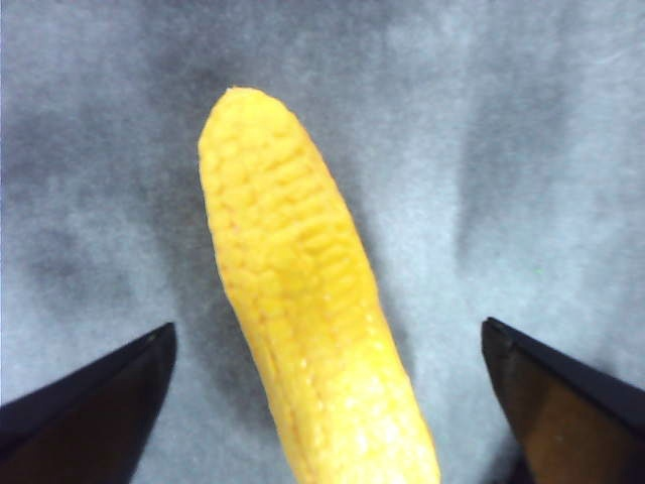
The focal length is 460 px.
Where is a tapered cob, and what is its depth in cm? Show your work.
Location: (303, 304)
Edge pixels: (239, 321), (372, 272)
Size in pixels = sqrt((372 - 239)^2 + (321 - 272)^2) = 142 px
True size: about 4.0 cm
Depth = focal length * true size / size in pixels = 460 * 4.0 / 142 = 13.0 cm
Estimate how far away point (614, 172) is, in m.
0.165
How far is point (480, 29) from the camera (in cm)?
14.8
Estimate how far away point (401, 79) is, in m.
0.149
